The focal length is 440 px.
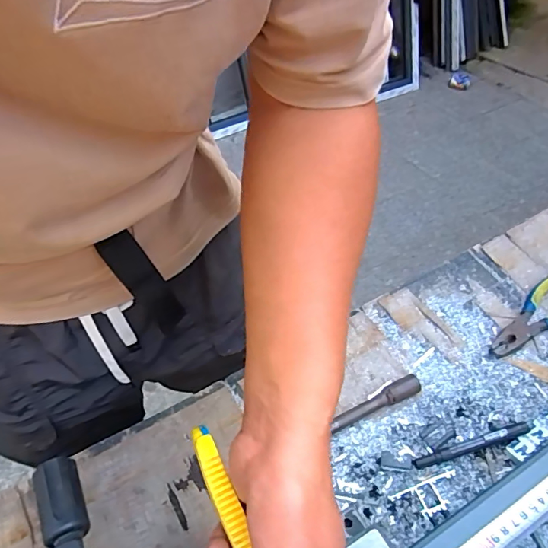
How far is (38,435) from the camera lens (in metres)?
0.586

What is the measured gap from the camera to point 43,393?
0.541 m

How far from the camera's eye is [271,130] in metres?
0.327

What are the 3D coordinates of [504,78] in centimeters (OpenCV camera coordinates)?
(121.0, -102.1, 233.5)

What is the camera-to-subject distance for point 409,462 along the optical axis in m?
0.455

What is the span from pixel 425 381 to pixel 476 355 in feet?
0.262

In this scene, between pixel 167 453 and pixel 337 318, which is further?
pixel 167 453

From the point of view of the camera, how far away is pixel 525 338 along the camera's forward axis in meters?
0.542

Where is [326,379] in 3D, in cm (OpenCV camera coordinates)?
(3.4, 6.8, 27.9)

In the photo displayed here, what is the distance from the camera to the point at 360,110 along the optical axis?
315 mm

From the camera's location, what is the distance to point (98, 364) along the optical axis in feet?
1.736

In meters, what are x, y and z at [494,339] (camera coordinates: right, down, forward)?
(0.287, 0.086, 0.556)

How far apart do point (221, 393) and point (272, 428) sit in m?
0.275

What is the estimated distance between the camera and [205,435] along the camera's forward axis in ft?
1.056

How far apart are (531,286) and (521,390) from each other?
0.547ft

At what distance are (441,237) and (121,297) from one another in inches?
54.54

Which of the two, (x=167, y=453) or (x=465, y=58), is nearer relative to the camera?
(x=167, y=453)

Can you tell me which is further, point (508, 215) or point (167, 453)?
point (508, 215)

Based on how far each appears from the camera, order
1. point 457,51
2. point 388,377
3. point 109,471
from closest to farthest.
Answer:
point 109,471 < point 388,377 < point 457,51

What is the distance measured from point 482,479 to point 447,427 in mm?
64

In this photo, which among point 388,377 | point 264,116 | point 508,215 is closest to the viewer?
point 264,116

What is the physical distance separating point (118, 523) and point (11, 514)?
0.112m

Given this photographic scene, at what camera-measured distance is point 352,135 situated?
1.025 feet
